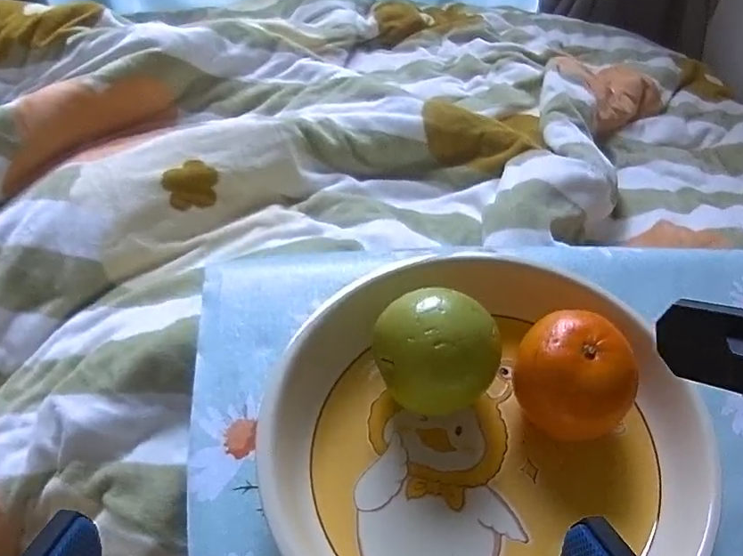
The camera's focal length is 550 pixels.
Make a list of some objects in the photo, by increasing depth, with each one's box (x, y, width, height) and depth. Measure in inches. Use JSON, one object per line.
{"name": "large orange", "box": [512, 310, 127, 131], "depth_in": 8.1}
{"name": "green lime", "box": [372, 287, 129, 128], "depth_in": 8.3}

